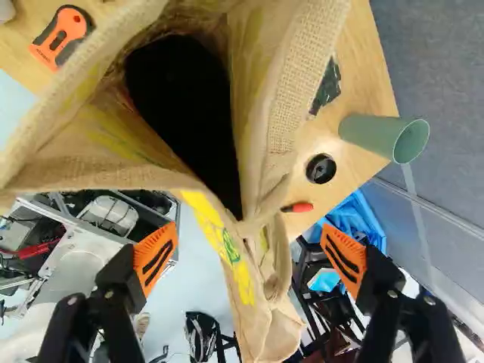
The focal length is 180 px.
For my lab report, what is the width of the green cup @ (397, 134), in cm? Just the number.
8.1
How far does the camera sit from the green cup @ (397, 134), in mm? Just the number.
331
